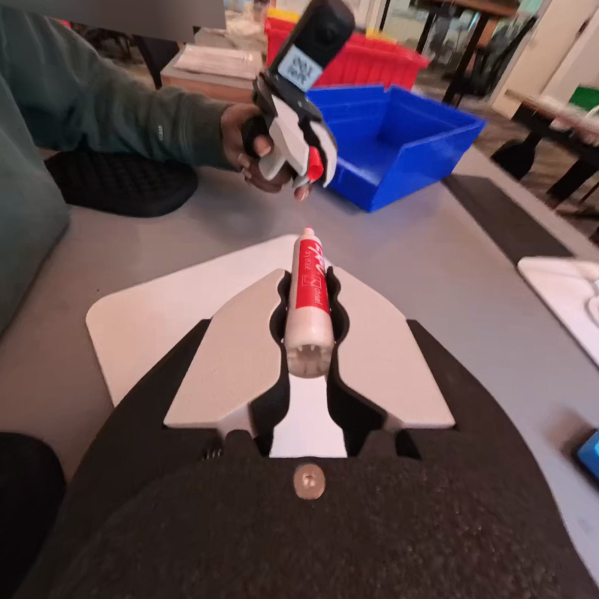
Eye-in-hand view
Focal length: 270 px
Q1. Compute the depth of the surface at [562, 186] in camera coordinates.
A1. about 177.6 cm

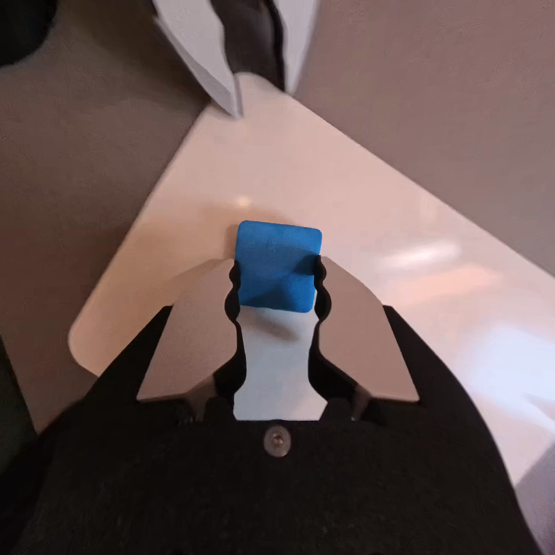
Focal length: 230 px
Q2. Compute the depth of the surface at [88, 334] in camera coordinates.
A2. about 16.5 cm

